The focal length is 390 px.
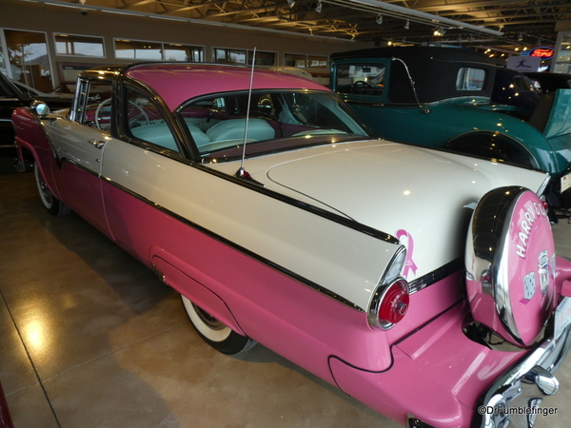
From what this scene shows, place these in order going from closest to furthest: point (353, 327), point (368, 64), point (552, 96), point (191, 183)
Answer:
point (353, 327)
point (191, 183)
point (552, 96)
point (368, 64)

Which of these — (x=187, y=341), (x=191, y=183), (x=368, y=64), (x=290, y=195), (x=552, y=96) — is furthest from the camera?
(x=368, y=64)

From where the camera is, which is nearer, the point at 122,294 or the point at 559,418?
the point at 559,418

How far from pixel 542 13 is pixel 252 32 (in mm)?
11024

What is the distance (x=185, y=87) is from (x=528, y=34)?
21.2 metres

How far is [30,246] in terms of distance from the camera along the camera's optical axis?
11.5ft

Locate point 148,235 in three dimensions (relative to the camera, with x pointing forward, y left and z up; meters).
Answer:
(2.20, 0.77, -0.12)

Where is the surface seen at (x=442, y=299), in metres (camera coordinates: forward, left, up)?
(1.60, -0.64, -0.35)

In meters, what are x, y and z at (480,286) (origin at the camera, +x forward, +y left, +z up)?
(1.41, -0.70, -0.26)

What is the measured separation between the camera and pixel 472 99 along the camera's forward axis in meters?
4.97

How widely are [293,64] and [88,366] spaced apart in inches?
753

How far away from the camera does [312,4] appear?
1357cm

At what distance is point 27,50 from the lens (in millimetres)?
11914

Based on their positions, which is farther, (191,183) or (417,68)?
(417,68)

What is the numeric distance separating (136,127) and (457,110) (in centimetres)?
347

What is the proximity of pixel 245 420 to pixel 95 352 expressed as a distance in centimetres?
101

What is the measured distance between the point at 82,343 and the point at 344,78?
461 centimetres

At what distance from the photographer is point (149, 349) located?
7.50ft

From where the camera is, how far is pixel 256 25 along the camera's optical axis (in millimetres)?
16297

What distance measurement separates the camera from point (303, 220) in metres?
1.42

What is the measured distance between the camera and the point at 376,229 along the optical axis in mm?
1287

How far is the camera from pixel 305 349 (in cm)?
145

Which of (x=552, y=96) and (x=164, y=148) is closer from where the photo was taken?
(x=164, y=148)
